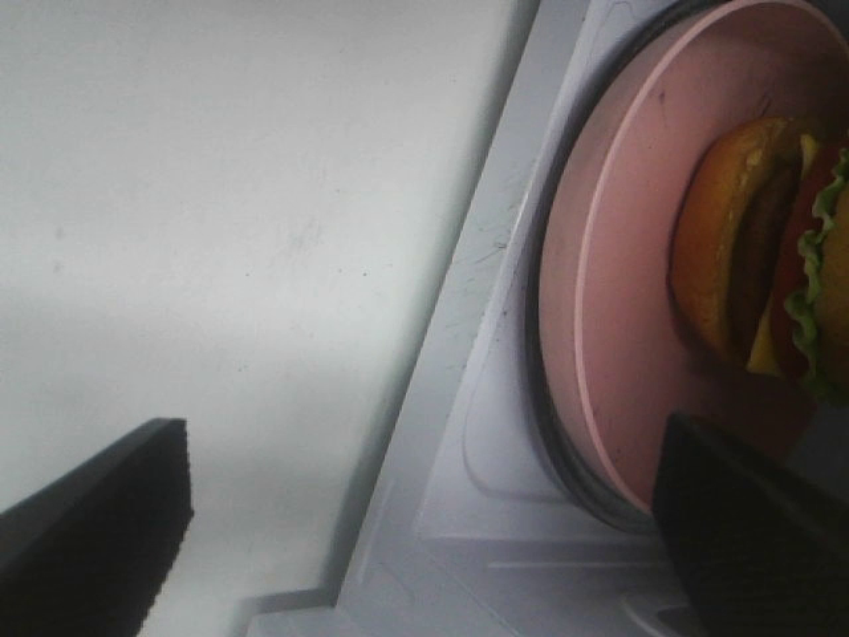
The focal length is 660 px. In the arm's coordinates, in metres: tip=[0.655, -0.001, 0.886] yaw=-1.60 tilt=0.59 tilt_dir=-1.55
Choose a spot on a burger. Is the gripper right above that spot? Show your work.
Burger: at (730, 267)
Where the gripper would land: (194, 272)
Gap right in the image ~ 0.166 m
Gap up in the image ~ 0.000 m
Image right, in the arm's axes = (cos(yaw), sin(yaw)) = (cos(-1.60), sin(-1.60)) = (-0.029, -1.000)
Image up, in the arm's axes = (-sin(yaw), cos(yaw)) = (1.000, -0.029)
Move = gap right * image right + gap up * image up = 0.166 * (-0.029, -1.000) + 0.000 * (1.000, -0.029) = (-0.005, -0.166) m
Goal = tip + move = (0.655, -0.001) + (-0.005, -0.166) = (0.650, -0.167) m
Distance to move = sqrt((-0.005)**2 + (-0.166)**2) = 0.166 m
Lined up (within 0.02 m)? 0.166 >= 0.02, so no
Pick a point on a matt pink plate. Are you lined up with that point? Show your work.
Matt pink plate: at (625, 305)
Where the gripper would land: (194, 272)
Gap right in the image ~ 0.149 m
Gap up in the image ~ -0.022 m
Image right, in the arm's axes = (cos(yaw), sin(yaw)) = (cos(-1.60), sin(-1.60)) = (-0.029, -1.000)
Image up, in the arm's axes = (-sin(yaw), cos(yaw)) = (1.000, -0.029)
Move = gap right * image right + gap up * image up = 0.149 * (-0.029, -1.000) + (-0.022) * (1.000, -0.029) = (-0.026, -0.148) m
Goal = tip + move = (0.655, -0.001) + (-0.026, -0.148) = (0.629, -0.149) m
Distance to move = sqrt((-0.026)**2 + (-0.148)**2) = 0.150 m
Lined up (within 0.02 m)? 0.150 >= 0.02, so no
